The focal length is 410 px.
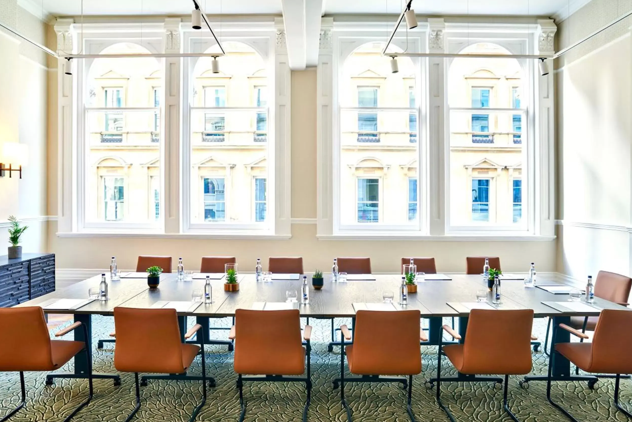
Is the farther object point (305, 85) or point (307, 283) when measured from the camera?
point (305, 85)

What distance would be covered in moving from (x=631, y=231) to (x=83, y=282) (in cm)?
607

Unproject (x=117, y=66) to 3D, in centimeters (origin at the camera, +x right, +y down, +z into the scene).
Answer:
(-322, -234, 665)

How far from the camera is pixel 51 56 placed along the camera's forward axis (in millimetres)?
6496

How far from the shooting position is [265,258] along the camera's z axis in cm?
643

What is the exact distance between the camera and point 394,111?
6526mm

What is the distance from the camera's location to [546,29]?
6315mm

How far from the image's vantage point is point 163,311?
2.78 metres

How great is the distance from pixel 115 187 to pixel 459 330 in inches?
222

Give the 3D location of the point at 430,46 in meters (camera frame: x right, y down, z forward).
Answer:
(1.78, -2.57, 6.35)

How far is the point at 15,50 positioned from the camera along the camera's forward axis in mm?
5546

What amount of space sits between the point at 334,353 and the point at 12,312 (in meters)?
2.80

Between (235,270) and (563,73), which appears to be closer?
(235,270)

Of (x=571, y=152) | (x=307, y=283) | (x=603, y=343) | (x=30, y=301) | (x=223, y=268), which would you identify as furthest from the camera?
(x=571, y=152)

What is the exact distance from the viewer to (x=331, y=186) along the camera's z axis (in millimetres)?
6329

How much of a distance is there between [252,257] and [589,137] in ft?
16.9

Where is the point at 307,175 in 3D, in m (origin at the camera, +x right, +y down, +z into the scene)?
(-0.13, -0.55, 6.36)

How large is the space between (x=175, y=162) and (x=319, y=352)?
149 inches

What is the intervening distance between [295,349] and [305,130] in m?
4.17

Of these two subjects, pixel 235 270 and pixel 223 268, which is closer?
pixel 235 270

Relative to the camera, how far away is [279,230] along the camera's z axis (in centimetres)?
635

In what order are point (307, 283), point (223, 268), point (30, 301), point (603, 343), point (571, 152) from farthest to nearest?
point (571, 152)
point (223, 268)
point (307, 283)
point (30, 301)
point (603, 343)

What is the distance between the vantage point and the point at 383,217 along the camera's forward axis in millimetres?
6585
